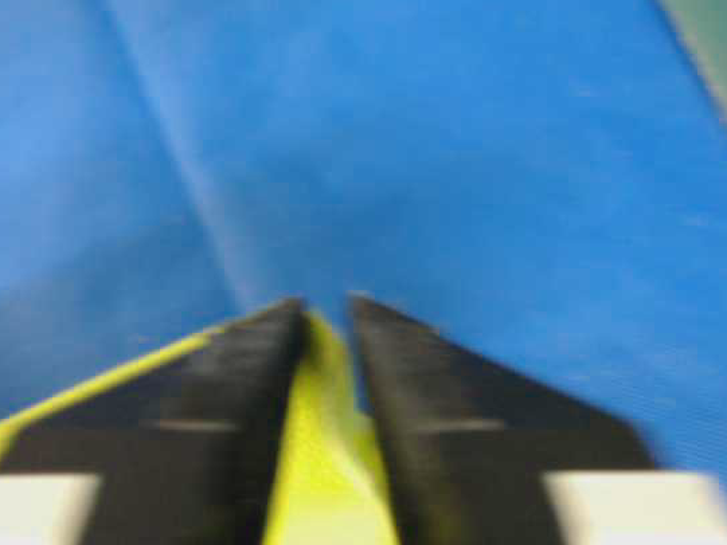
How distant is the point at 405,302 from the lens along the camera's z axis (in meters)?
0.263

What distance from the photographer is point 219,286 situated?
0.262 metres

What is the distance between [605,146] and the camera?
28.1 cm

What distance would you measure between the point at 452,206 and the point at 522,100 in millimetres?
44

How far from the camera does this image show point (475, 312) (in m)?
0.263

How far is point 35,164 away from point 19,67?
0.113 ft

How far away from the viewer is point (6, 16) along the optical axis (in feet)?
0.933

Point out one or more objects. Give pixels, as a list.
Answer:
- towel (327, 485)

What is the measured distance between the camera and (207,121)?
0.277 m

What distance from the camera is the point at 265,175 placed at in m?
0.273

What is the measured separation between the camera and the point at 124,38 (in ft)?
0.932

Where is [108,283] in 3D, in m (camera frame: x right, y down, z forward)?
(-0.077, 0.003, 0.261)

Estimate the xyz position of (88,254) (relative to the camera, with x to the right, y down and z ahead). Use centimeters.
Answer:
(-8.3, -0.5, 26.3)

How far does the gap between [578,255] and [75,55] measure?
172 millimetres

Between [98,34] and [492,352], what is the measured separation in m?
0.163
